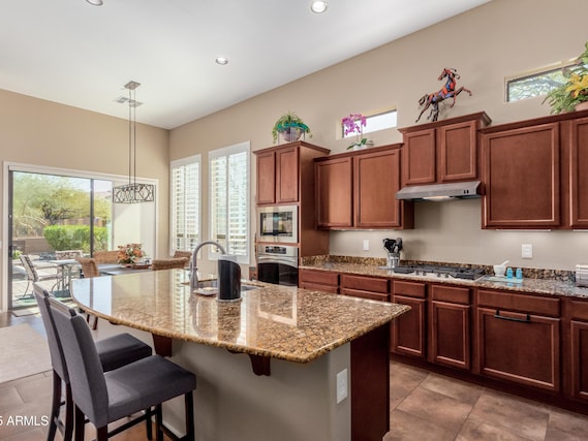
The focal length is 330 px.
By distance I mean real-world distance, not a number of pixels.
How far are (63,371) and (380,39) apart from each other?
421 centimetres

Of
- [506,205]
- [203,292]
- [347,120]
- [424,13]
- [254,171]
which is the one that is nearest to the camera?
[203,292]

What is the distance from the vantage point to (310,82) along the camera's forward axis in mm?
4733

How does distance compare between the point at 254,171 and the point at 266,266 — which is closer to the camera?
the point at 266,266

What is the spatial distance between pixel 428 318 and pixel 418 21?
308cm

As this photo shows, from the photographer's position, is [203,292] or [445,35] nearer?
[203,292]

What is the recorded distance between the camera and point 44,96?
220 inches

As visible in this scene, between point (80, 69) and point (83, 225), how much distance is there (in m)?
2.89

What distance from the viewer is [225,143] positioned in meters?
6.04

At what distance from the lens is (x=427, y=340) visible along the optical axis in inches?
119

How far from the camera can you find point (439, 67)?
3507mm

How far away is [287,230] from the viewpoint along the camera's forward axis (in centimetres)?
423

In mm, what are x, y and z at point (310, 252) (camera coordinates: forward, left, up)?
(4206, -216, -410)

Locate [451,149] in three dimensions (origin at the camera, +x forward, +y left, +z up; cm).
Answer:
(309, -150, 68)

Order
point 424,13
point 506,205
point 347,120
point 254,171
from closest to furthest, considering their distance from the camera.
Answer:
1. point 506,205
2. point 424,13
3. point 347,120
4. point 254,171

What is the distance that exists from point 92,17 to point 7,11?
2.64ft

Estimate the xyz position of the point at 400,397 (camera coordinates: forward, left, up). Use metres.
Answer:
(2.64, -0.86, -1.43)

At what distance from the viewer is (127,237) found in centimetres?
686

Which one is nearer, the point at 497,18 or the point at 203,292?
the point at 203,292

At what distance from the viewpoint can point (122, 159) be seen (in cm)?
663

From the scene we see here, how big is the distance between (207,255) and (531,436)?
17.7ft

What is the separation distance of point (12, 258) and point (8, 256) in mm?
81

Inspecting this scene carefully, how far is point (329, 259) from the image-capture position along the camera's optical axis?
176 inches
